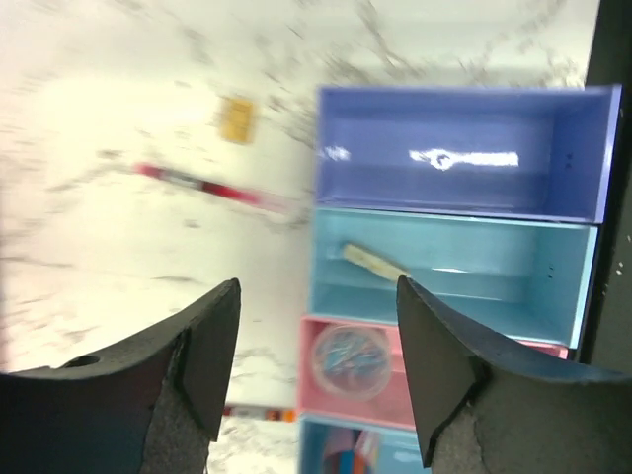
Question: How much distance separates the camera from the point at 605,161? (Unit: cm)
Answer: ~21.2 cm.

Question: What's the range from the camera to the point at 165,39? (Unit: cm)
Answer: ~32.2 cm.

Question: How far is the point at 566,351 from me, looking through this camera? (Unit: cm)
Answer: ~23.5 cm.

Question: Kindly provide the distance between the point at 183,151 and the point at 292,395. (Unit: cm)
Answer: ~24.0 cm.

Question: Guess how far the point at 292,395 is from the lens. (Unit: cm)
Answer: ~35.6 cm.

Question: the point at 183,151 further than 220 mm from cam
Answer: Yes.

